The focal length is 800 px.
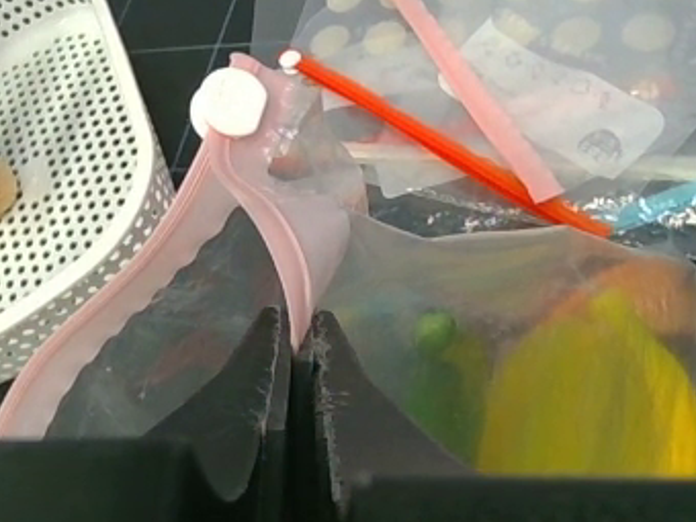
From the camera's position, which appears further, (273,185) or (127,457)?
(273,185)

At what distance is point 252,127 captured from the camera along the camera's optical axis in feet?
0.54

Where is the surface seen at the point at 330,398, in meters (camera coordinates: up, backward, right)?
(-0.017, -0.099, -0.002)

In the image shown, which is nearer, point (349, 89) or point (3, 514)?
point (3, 514)

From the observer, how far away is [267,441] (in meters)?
0.09

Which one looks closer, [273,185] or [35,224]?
[273,185]

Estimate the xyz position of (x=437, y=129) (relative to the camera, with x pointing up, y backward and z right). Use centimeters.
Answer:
(7.8, -47.9, 5.3)

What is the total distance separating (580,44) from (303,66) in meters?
0.18

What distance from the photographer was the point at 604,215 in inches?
16.53

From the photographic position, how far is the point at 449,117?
48.1 cm

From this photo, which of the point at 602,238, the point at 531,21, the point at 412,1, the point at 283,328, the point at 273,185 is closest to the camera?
the point at 283,328

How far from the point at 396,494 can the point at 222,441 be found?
0.176 feet

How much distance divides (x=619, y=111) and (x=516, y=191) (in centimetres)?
7.5

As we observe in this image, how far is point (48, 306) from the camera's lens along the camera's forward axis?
0.42m

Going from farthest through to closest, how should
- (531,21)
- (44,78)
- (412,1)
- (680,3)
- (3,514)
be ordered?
(44,78)
(412,1)
(531,21)
(680,3)
(3,514)

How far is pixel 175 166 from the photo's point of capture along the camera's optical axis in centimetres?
54.6

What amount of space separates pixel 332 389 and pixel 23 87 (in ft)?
2.01

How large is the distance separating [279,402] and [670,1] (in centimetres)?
44.9

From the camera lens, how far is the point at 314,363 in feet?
0.37

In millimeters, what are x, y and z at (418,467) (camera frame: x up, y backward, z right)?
(-20, -79, 7)

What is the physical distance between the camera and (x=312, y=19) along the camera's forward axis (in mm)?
563

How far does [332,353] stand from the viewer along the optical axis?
11.6 cm

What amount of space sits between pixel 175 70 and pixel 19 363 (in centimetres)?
24.2
